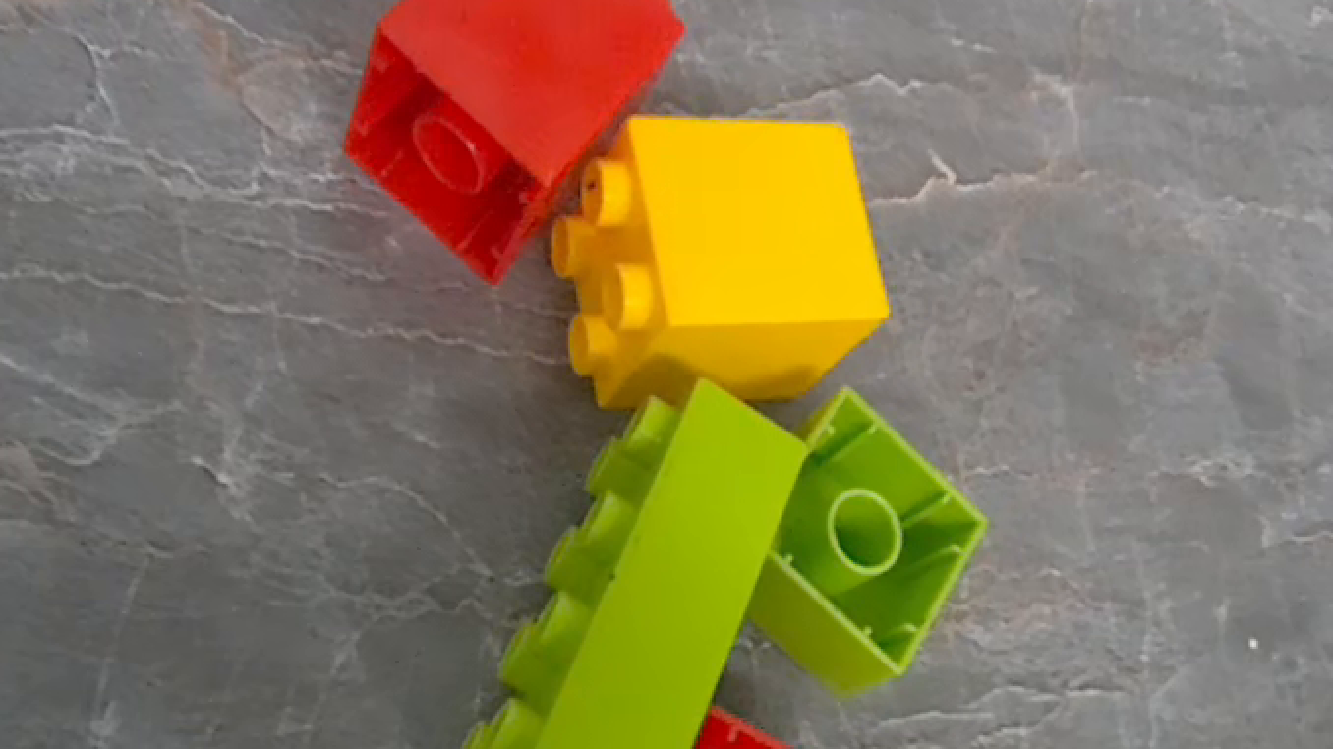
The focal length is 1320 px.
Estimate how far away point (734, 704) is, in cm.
21.5
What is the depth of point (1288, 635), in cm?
26.5
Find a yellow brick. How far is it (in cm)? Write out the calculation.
Position in the image: (722, 270)
Edge pixels: (557, 267), (873, 249)
Size in pixels = sqrt((873 - 557)**2 + (267 - 249)**2) = 317 px
True size ~ 5.0 cm
Distance from the camera = focal length * true size / size in pixels = 1320 * 5.0 / 317 = 20.8 cm
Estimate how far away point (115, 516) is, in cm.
18.5
